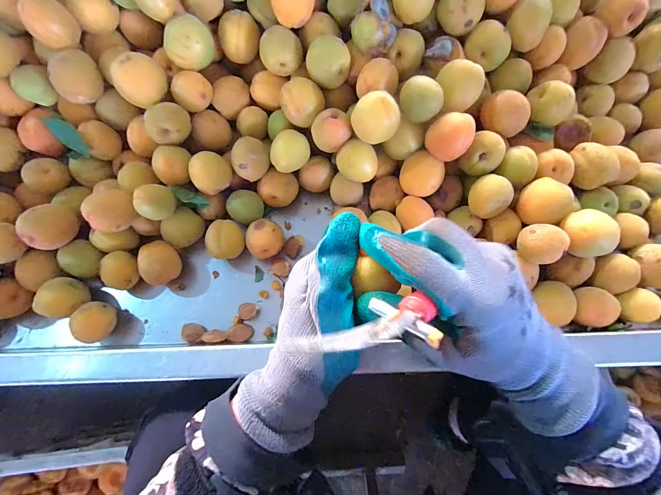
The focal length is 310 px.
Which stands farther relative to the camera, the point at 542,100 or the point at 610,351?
the point at 542,100

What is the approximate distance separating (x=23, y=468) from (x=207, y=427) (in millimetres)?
427

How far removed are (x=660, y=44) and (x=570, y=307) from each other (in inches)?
11.84

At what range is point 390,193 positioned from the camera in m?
0.330

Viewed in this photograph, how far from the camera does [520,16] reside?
0.298 meters

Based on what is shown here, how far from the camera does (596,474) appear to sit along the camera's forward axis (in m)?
0.185

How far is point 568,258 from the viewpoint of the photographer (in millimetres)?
293

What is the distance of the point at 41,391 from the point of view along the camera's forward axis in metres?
0.720

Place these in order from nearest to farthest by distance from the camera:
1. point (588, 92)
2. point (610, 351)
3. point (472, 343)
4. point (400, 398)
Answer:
point (472, 343) → point (610, 351) → point (588, 92) → point (400, 398)

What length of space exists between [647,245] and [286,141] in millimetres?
374

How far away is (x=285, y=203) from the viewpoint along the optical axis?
34.2 cm

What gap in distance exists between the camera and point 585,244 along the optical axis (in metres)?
0.272

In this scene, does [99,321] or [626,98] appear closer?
[99,321]

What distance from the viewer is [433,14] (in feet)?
1.022

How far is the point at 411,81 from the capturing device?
0.914 ft

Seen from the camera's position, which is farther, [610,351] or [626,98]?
[626,98]

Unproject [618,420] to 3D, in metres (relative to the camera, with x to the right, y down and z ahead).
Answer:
(0.176, 0.106, 0.187)

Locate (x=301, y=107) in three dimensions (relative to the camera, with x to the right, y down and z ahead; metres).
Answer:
(-0.028, -0.136, 0.296)

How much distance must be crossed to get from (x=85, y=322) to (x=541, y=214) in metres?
0.439

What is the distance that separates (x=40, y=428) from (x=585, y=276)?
1.106 metres

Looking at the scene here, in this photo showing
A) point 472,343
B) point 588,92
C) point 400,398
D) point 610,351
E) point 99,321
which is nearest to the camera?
point 472,343

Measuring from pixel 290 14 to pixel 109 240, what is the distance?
0.934 ft

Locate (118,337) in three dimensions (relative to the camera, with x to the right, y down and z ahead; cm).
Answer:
(-22.3, 9.5, 32.1)
